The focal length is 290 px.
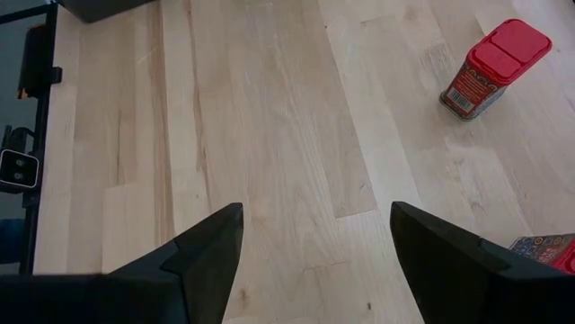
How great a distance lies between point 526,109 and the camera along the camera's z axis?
0.325m

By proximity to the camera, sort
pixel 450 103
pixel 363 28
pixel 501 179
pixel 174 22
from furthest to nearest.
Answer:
pixel 174 22
pixel 363 28
pixel 450 103
pixel 501 179

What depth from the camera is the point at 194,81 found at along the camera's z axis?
0.401 m

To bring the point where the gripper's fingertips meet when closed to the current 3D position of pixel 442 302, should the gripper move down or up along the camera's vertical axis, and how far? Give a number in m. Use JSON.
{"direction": "down", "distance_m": 0.018}

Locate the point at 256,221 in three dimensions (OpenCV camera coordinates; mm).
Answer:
(-35, 68, 330)

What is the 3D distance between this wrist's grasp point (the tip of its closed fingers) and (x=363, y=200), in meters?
0.226

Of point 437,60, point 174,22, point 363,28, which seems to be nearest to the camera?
point 437,60

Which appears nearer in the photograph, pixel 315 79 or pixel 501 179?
pixel 501 179

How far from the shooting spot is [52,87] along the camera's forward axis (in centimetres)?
43.5

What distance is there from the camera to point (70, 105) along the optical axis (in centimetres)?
42.0

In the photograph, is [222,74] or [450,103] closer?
[450,103]

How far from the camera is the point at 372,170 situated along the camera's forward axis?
33.0 cm

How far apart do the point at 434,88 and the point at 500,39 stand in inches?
3.46

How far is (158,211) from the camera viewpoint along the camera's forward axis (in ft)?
1.151

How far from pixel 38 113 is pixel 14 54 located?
5.675 feet

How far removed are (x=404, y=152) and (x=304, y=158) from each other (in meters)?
0.116

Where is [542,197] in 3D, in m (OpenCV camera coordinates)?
(0.263, 0.036, 0.296)

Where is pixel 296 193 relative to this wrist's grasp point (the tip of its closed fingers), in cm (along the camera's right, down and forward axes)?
(-0.1, 1.7, 22.5)

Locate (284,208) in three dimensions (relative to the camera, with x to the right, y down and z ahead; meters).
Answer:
(-0.003, 0.052, 0.330)

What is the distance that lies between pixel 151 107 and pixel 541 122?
47.8cm

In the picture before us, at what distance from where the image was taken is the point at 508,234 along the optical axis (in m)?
0.290

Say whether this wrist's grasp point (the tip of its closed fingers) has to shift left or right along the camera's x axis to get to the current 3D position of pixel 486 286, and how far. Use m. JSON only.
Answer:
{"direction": "right", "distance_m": 0.031}

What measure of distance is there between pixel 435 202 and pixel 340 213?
102 millimetres

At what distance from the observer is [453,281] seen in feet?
0.232

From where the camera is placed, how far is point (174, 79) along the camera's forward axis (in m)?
0.407

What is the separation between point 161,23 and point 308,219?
371 millimetres

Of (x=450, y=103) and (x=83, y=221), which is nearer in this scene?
(x=450, y=103)
